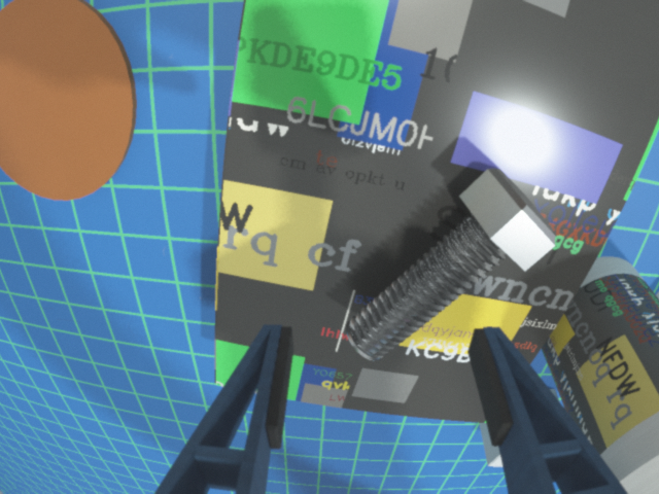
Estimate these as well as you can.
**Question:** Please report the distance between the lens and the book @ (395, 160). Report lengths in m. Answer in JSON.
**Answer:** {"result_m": 0.138}

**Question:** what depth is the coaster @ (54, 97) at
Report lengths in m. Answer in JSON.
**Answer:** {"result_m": 0.153}

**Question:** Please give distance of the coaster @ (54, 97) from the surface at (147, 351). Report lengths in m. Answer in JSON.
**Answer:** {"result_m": 0.158}

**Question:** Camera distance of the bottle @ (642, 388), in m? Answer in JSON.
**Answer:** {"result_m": 0.124}

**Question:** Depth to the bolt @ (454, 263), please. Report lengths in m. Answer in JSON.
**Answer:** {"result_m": 0.132}

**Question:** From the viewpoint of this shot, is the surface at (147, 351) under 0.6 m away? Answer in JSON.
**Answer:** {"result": true}

